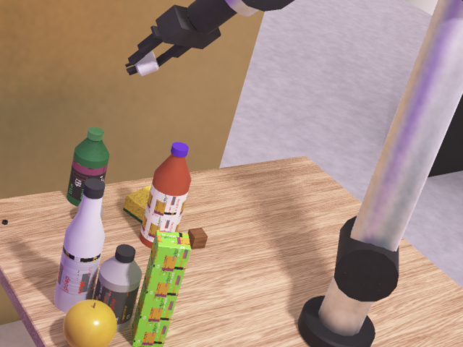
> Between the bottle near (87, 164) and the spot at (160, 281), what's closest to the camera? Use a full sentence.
Of the bottle near (87, 164) and the spot at (160, 281), the one in front from the camera's view is the spot at (160, 281).
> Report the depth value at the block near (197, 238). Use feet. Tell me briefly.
The block near (197, 238) is at a depth of 4.5 ft.
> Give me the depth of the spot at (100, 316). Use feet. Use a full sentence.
Measured from the camera, the spot at (100, 316) is 3.5 ft away.
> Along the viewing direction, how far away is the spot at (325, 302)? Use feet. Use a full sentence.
In camera coordinates, the spot at (325, 302) has a depth of 4.1 ft.
